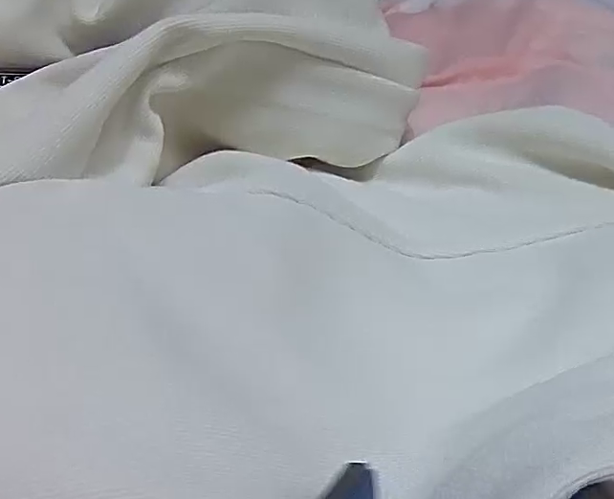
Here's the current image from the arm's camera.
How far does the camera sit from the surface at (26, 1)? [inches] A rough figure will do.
15 inches.
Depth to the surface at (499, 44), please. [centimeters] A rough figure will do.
46 centimeters.
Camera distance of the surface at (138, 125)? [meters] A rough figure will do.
0.30 meters.
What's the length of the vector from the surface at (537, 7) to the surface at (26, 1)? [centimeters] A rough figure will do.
36 centimeters.
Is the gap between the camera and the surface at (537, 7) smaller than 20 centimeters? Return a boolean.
False
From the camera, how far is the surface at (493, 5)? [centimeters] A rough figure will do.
51 centimeters.
